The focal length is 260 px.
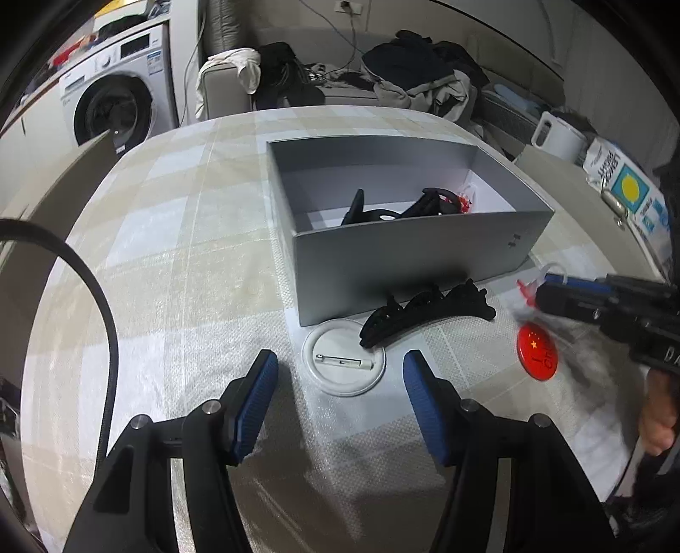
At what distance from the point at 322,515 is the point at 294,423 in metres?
0.047

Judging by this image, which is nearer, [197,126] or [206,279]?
[206,279]

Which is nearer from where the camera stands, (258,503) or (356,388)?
(258,503)

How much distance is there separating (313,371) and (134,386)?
0.103 metres

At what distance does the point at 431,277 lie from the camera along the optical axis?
0.467 ft

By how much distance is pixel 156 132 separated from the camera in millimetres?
819

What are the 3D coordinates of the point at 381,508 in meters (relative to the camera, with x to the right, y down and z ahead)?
(0.018, 0.096, 0.085)

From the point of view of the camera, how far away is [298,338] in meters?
0.136

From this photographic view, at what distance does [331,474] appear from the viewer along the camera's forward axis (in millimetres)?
95

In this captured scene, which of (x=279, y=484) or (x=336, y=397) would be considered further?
(x=336, y=397)

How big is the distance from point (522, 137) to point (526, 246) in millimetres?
1909

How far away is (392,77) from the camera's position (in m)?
0.902

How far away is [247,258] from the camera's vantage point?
16.7cm

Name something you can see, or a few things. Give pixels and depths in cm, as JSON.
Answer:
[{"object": "beige-and-white checked cloth", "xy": [178, 238], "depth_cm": 17.5}, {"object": "plain grey box", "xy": [408, 260], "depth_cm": 12.1}]

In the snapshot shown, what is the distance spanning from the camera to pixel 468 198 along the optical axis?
0.703 ft

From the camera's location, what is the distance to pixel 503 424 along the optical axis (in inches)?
2.52

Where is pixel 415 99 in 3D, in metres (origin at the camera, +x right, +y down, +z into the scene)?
(0.341, -0.865, 0.919)

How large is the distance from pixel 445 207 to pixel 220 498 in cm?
15.6
